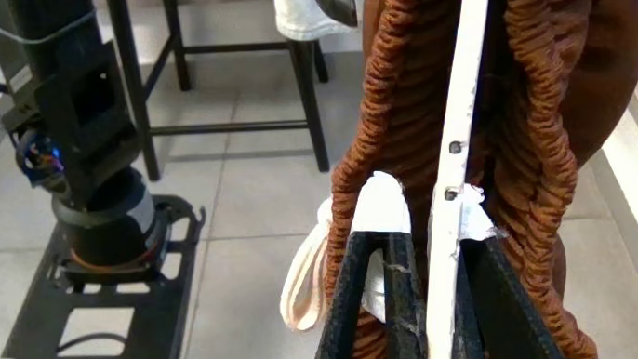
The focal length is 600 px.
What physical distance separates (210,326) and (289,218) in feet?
1.004

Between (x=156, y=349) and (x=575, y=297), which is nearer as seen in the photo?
(x=156, y=349)

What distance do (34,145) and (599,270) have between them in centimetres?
101.0

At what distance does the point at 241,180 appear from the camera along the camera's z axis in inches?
55.82

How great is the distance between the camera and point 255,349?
3.518ft

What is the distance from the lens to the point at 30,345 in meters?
0.553

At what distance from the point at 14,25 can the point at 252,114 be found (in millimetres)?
1195

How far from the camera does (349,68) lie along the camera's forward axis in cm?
173.5

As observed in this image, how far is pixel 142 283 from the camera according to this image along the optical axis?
0.610 metres

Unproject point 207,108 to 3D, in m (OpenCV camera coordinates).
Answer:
(-0.293, -0.187, 1.636)

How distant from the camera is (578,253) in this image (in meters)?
1.163

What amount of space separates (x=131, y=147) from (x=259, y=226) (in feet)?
2.517

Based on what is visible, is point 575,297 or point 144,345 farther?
point 575,297

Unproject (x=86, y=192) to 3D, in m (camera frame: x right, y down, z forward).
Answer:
(-0.197, 0.012, 0.526)

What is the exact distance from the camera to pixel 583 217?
48.36 inches

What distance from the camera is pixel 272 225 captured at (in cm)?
130.0

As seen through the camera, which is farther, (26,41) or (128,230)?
(128,230)
